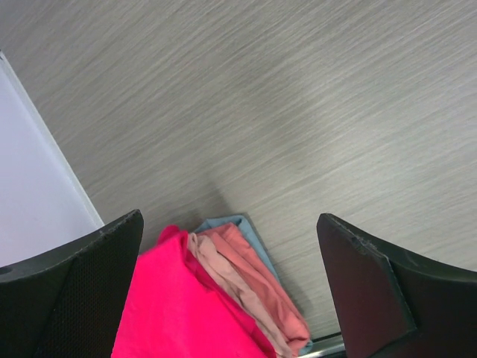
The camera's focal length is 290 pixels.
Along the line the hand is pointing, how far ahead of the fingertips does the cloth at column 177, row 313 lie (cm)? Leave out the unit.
2.3
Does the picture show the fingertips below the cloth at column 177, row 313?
no
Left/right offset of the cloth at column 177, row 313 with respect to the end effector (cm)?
left by 7.3
